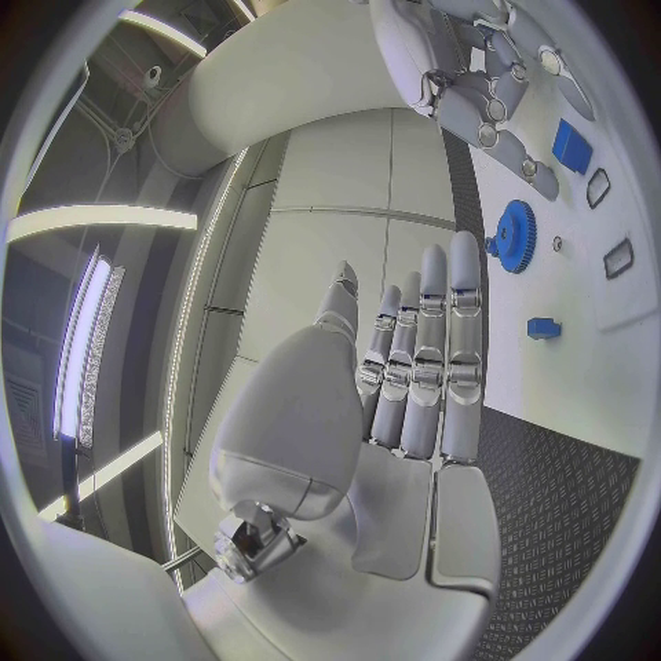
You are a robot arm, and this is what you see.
Question: Camera distance of the surface at (254, 278)? Say it as you would aloud.
Answer: one hundred eighteen centimetres

Question: what is distance of the surface at (241, 298) to the camera
Say it as you would aloud.
Answer: one hundred fifty-six centimetres

Question: camera to the surface at (205, 358) distance pls
Say it as you would aloud.
Answer: one hundred sixty-one centimetres

Question: How far away does the surface at (317, 252) sit from the point where this was shot? Say it as you would aloud.
Answer: one hundred eight centimetres

